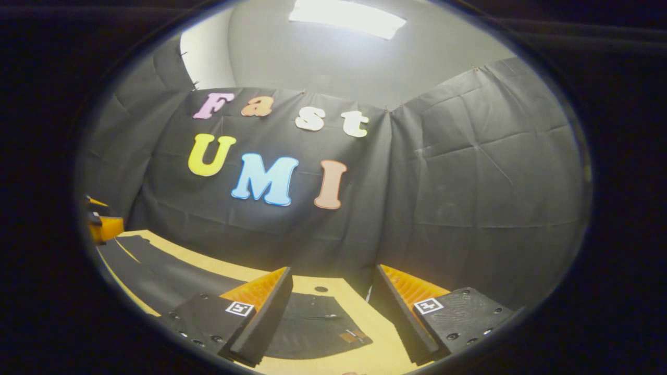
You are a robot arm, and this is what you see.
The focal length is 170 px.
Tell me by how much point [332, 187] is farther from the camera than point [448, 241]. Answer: 357 mm.
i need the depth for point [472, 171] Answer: 538 mm.
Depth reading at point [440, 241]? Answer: 612 mm.
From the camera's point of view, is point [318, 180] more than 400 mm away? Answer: Yes.
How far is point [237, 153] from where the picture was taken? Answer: 820 mm.
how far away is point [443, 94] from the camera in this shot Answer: 703 mm.
